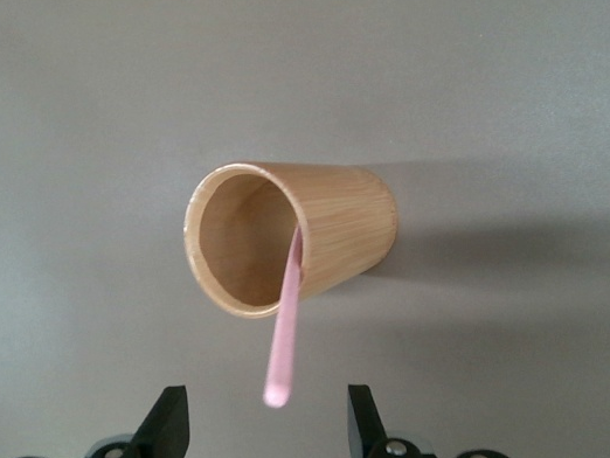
Where along the depth axis is the orange-brown wooden cup seen at (328, 222), counting from the camera? Use a full sentence.
In camera coordinates, the orange-brown wooden cup seen at (328, 222) has a depth of 237 mm.
Which is the more distant of pixel (430, 446) and pixel (203, 196)? Use a full sentence.
Between pixel (430, 446) and pixel (203, 196), the one lying at greater depth is pixel (430, 446).
How much extra depth does pixel (505, 118) have over the pale-pink chopstick seen at (284, 333)? Use a full sentence.
Along the optical axis, pixel (505, 118) is offset behind the pale-pink chopstick seen at (284, 333) by 103 mm.
How long would a straight line from the pale-pink chopstick seen at (284, 333) to the orange-brown wooden cup seen at (328, 222) be? Use a full sentence.
Measured point to point, the pale-pink chopstick seen at (284, 333) and the orange-brown wooden cup seen at (328, 222) are 79 mm apart.
Based on this photo, what's the distance between pixel (118, 122) and pixel (505, 118)? Use a full sentence.
The segment joining pixel (118, 122) and pixel (505, 118) has a length of 367 mm.
Are the camera and pixel (76, 400) separated by more than 1000 mm?
no
How far off is pixel (589, 448) from whoever took this picture? Use a full sentence.
The z-distance from the camera to pixel (589, 448) is 271 mm.
